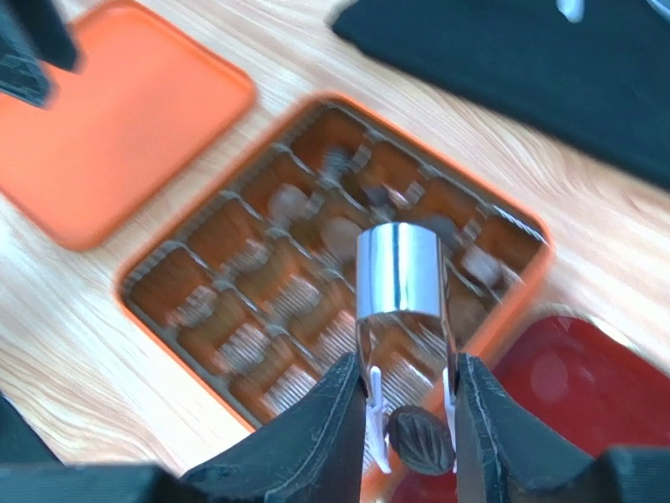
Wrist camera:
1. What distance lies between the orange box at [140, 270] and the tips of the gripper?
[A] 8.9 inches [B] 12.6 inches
[A]
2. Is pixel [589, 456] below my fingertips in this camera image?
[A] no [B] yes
[B]
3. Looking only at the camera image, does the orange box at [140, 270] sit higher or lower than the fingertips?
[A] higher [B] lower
[A]
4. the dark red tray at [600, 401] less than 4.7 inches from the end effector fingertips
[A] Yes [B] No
[B]
